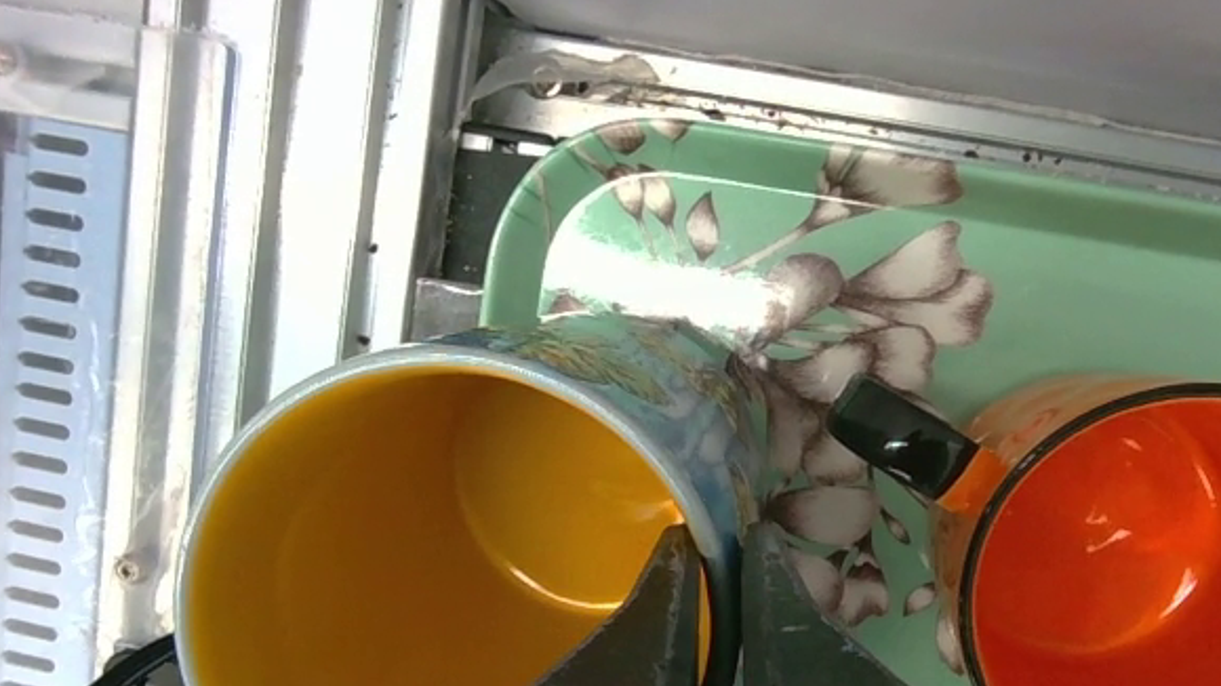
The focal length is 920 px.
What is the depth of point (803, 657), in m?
0.090
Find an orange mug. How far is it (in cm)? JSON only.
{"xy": [1182, 548], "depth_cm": 24.7}
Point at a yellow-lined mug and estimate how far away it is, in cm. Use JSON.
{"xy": [438, 506], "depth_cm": 17.7}
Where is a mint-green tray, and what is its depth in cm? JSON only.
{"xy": [971, 276], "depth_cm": 25.0}
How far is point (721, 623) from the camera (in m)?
0.102
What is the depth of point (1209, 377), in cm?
24.8
